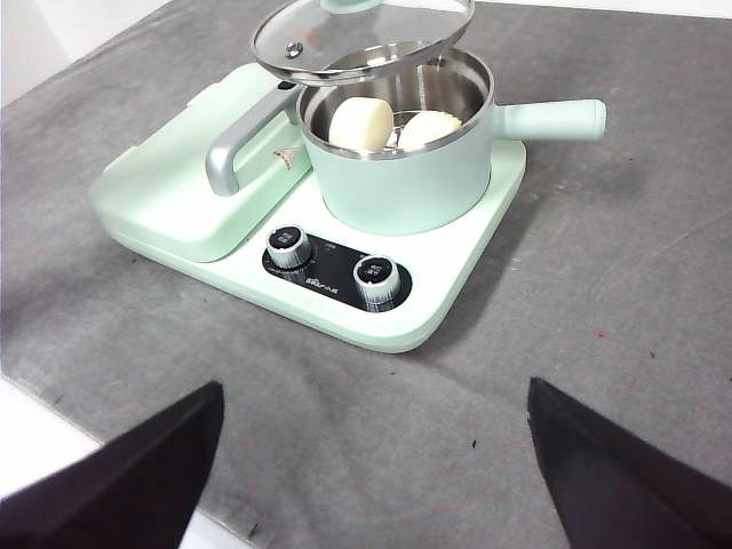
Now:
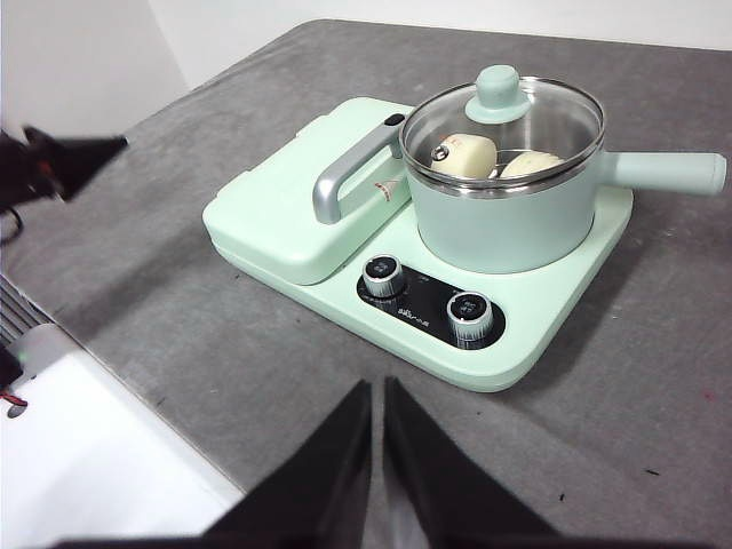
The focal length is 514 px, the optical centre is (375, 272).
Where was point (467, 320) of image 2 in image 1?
[374, 284]
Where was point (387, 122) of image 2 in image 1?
[280, 87]
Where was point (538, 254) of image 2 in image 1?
[439, 213]
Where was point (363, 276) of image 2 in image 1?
[267, 248]
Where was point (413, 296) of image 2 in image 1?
[320, 264]
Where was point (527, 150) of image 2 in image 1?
[423, 110]
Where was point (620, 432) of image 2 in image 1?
[524, 377]
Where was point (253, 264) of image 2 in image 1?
[149, 245]
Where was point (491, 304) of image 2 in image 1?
[397, 266]
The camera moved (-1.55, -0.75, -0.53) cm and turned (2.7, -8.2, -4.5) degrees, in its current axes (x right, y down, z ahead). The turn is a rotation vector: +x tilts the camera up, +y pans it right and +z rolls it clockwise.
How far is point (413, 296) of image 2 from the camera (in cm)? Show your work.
Match in image 1: (320, 264)
Lens distortion: small
Corrected for the turn = (320, 264) rotated by (-2.7, 8.2, 4.5) degrees = (394, 287)
Shift in x = 394 - 413 = -19 px
Pixels from centre = 394 - 375 = 19 px
Depth = (focal length * move right - pixels from centre * move ahead) / shift = (514 * (-1.55) - 19 * (-0.53)) / (-19) = (-796.7 - (-10.07)) / (-19) = -786.63 / (-19) = 41.4 cm
